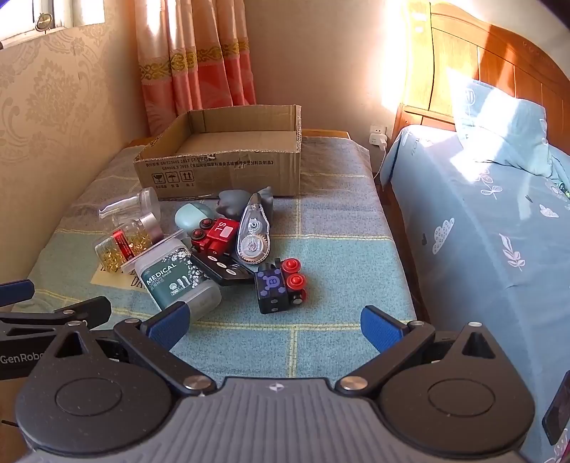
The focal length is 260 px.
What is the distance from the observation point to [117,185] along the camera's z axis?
439 mm

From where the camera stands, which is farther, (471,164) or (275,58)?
(275,58)

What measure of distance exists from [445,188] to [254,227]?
0.648 meters

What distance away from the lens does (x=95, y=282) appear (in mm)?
295

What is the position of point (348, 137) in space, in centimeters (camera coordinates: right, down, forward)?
(16.9, -25.0, 56.6)

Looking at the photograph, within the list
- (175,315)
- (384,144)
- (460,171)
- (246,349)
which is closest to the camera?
(175,315)

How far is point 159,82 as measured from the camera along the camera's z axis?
0.565 m

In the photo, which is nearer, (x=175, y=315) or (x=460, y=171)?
(x=175, y=315)

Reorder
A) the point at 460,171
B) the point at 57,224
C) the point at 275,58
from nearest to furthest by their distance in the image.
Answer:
the point at 57,224, the point at 460,171, the point at 275,58

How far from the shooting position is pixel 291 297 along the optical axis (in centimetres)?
26.2

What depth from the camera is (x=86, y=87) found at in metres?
0.395

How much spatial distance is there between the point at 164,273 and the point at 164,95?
59.3 cm

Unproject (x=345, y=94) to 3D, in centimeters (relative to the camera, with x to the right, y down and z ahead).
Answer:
(32.8, -71.1, 108.4)

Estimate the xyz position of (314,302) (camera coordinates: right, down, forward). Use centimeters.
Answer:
(4.1, 6.2, 27.6)

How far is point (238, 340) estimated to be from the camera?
0.810 feet

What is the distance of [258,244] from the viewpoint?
311 mm

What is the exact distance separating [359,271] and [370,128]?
3.780ft

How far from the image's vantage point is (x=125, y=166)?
1.598 ft

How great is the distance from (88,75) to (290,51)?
883 millimetres

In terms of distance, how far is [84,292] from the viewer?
282 millimetres

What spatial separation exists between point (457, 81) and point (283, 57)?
0.770m

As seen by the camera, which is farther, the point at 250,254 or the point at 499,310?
the point at 499,310

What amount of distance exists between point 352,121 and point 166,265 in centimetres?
122.3
